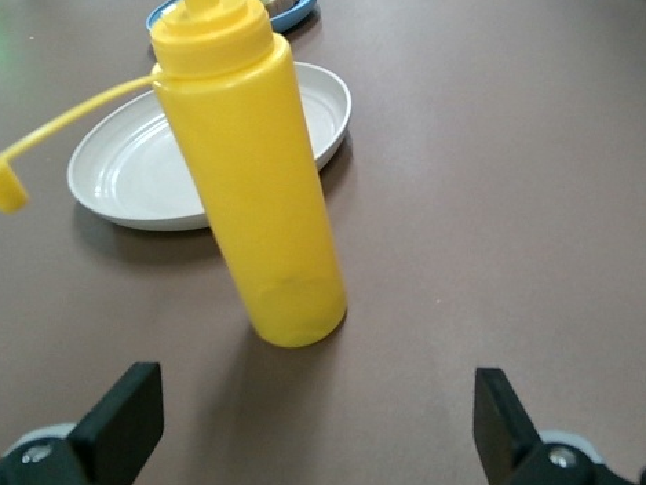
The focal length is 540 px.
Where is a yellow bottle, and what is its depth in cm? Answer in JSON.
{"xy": [225, 79], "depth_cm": 16.1}
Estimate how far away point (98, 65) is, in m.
0.573
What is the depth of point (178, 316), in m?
0.269
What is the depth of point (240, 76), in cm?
16.2
